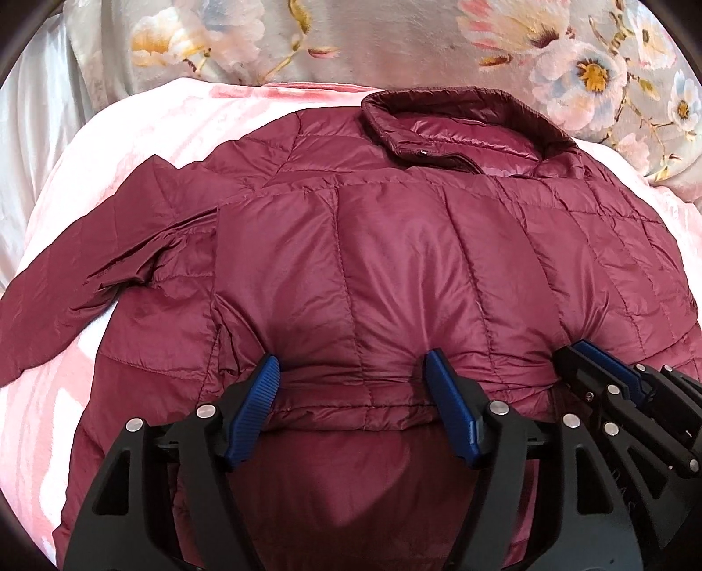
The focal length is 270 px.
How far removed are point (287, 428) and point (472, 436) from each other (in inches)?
2.84

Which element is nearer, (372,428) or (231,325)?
(372,428)

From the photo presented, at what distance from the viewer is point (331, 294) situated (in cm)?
12.4

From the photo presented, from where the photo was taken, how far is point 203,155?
0.806ft

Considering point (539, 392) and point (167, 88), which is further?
point (167, 88)

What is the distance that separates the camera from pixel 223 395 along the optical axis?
8.0 cm

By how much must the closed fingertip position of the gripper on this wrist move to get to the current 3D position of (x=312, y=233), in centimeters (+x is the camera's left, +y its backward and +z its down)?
(1.9, -0.4, -6.1)

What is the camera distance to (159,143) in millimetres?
230

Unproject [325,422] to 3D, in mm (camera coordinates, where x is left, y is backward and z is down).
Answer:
(10, -97, 55)

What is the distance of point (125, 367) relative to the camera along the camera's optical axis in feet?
0.340

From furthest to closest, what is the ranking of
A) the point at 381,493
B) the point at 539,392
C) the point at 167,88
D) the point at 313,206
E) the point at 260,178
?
the point at 167,88 > the point at 260,178 > the point at 313,206 > the point at 539,392 > the point at 381,493

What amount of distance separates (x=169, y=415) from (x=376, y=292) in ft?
0.373

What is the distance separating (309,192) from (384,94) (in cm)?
16.8

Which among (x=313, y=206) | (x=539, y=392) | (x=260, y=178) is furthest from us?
(x=260, y=178)

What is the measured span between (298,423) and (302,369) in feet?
0.079

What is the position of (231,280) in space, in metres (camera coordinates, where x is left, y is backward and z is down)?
(0.058, -0.124, -0.003)

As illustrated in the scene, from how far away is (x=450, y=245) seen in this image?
0.132m

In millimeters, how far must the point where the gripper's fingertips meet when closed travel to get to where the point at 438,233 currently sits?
78

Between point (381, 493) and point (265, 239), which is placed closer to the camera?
point (381, 493)

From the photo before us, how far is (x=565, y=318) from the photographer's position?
121 millimetres

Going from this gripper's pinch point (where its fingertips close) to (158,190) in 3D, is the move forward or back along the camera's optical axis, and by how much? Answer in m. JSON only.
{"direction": "forward", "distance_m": 0.050}

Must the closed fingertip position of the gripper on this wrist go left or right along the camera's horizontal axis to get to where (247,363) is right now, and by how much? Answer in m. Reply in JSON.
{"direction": "left", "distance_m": 0.045}

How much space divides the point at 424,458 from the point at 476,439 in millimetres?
38

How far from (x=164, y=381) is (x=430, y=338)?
12.8 cm

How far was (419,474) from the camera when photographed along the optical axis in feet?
0.277

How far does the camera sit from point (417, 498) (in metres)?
0.077

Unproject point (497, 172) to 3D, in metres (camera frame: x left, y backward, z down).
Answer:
(-0.140, -0.211, -0.106)
